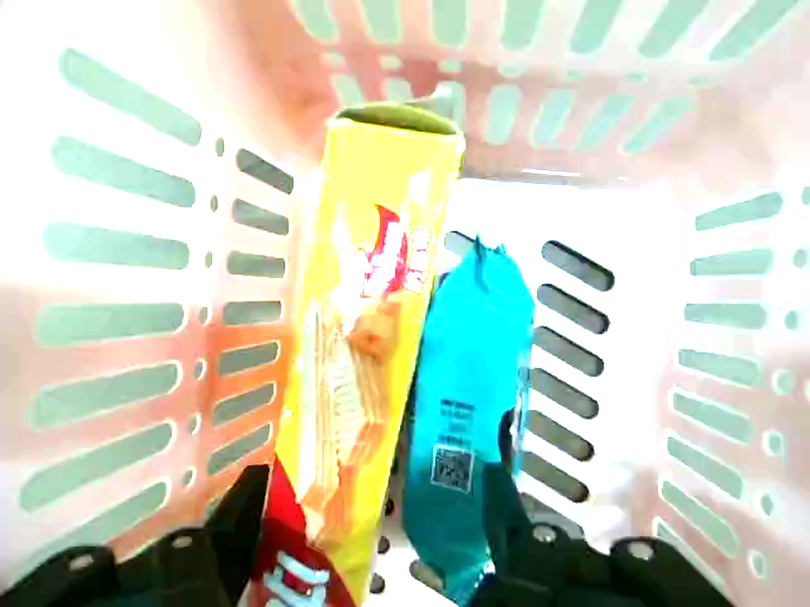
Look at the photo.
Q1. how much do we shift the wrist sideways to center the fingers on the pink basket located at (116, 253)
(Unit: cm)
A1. left by 5.3

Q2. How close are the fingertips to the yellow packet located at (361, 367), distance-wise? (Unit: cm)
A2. 5.6

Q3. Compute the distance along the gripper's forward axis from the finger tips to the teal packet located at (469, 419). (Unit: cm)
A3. 0.7

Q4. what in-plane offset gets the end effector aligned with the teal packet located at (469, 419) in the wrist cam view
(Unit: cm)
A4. right by 2.9, up by 1.7

